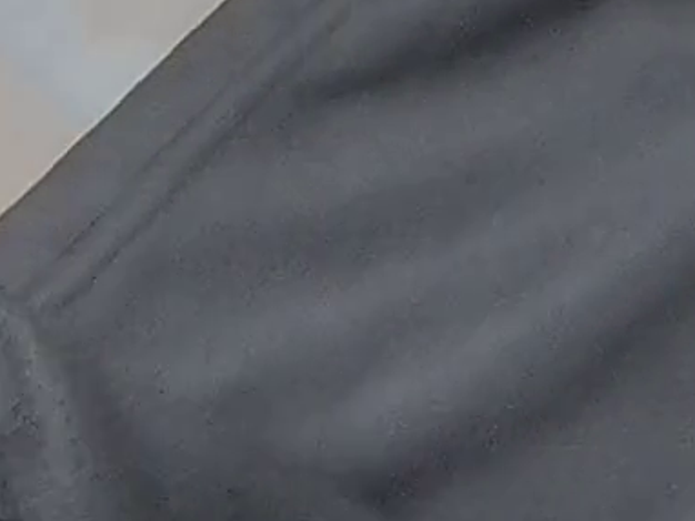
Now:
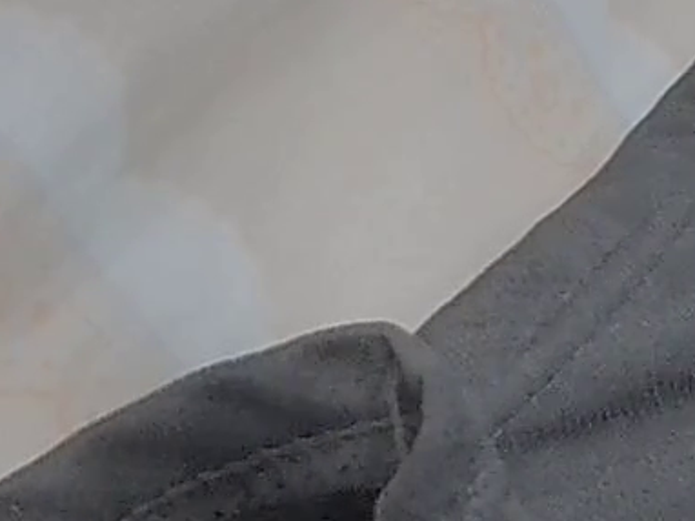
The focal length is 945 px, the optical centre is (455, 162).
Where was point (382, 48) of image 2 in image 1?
out of view
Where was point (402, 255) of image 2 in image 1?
out of view
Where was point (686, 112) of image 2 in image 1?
out of view
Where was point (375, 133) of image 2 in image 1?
out of view
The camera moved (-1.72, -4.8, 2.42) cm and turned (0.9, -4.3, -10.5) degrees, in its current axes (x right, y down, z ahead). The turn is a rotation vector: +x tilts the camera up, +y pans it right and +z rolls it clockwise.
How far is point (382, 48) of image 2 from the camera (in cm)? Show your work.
Same point in image 1: out of view, so can't triangulate
Depth by eye ≈ 12.9 cm
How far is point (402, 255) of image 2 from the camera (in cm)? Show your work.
Same point in image 1: out of view, so can't triangulate
Depth by eye ≈ 12.4 cm
